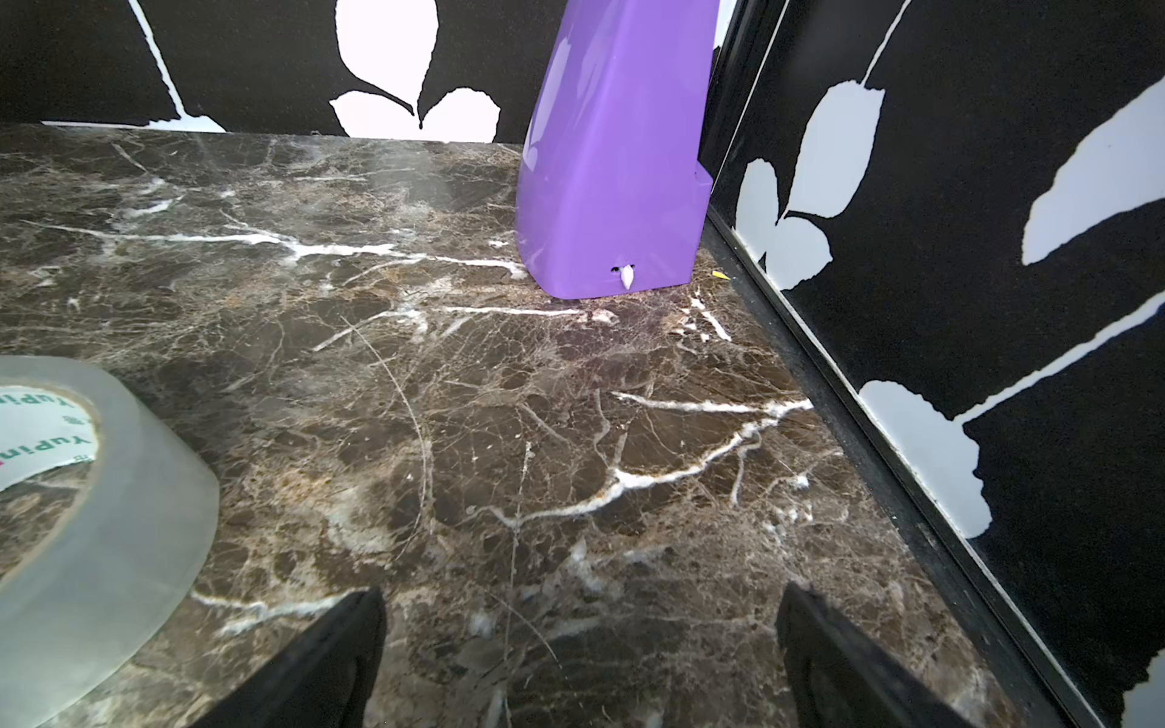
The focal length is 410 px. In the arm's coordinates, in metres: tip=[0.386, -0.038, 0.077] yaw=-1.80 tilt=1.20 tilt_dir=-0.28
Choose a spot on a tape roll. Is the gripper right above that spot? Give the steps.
Tape roll: pixel (99, 585)
Spot straight below the gripper: (552, 660)
Gap right in the picture ~ -0.125 m
Gap up in the picture ~ 0.006 m
Picture right, in the arm's axes = (cos(yaw), sin(yaw)) = (cos(-1.80), sin(-1.80)) = (-0.227, -0.974)
Picture up, in the arm's axes = (-sin(yaw), cos(yaw)) = (0.974, -0.227)
Move = gap right * picture right + gap up * picture up = -0.125 * (-0.227, -0.974) + 0.006 * (0.974, -0.227) = (0.034, 0.120) m
Target = tip + move = (0.386, -0.038) + (0.034, 0.120) = (0.420, 0.082) m
Distance to move = sqrt(0.034**2 + 0.120**2) = 0.125 m
Lined up (within 0.02 m)? 0.125 >= 0.02, so no
